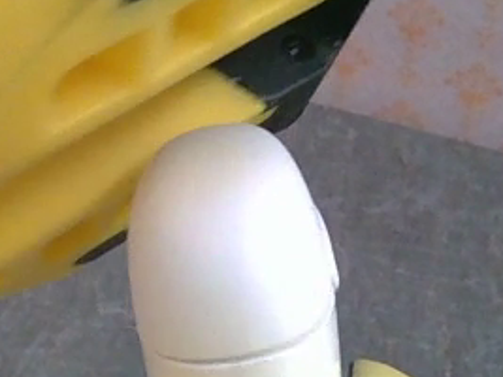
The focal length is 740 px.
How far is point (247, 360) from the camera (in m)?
0.069
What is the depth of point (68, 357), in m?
0.503
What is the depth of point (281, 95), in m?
0.117
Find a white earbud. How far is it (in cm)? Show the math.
Location: (230, 249)
Edge pixels: (144, 357), (335, 322)
Apparent span = sqrt((335 - 144)^2 + (357 - 322)^2) = 194 px
Real span ≈ 2.0 cm
Distance = focal length * real span / apparent span = 740 * 2.0 / 194 = 7.6 cm
